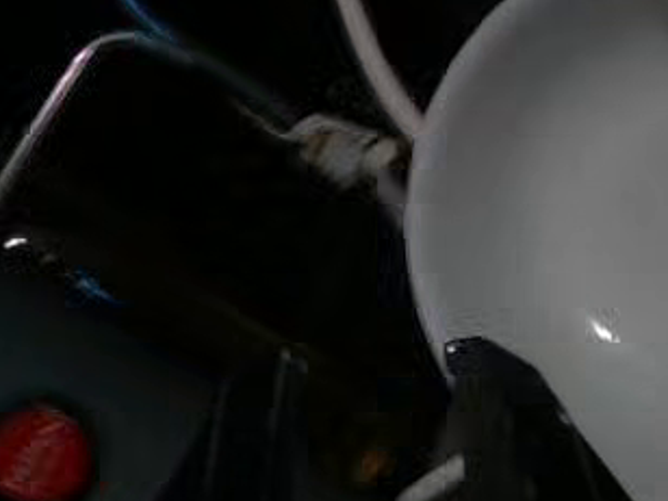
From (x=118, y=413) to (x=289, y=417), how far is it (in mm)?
266

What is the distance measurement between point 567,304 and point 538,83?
0.062m

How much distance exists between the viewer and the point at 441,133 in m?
0.240

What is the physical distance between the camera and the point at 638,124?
0.796 feet

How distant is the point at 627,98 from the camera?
0.793ft

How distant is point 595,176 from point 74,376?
208mm

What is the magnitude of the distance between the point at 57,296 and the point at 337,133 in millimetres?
202

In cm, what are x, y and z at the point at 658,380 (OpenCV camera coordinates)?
(8.7, 3.5, 23.7)

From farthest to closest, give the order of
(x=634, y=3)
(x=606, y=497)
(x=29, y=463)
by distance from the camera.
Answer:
(x=29, y=463) → (x=634, y=3) → (x=606, y=497)

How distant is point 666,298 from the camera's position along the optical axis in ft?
0.794

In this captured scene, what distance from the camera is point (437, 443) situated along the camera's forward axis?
0.448 m

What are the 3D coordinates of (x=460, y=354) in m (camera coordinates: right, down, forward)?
(0.015, 0.012, 0.103)

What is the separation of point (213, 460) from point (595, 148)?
7.51 inches

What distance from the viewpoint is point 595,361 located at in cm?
24.4

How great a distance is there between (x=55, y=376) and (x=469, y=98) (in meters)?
0.195

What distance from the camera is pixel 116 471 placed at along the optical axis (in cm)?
33.6

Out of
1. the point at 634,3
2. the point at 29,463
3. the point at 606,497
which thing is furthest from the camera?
the point at 29,463

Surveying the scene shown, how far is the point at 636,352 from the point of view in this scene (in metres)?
0.244

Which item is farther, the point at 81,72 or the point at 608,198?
the point at 81,72

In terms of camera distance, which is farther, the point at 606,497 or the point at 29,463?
the point at 29,463

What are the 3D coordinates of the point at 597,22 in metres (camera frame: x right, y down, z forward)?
(0.070, -0.060, 0.232)

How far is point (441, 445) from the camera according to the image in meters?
0.446

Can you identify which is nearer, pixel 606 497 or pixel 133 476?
pixel 606 497
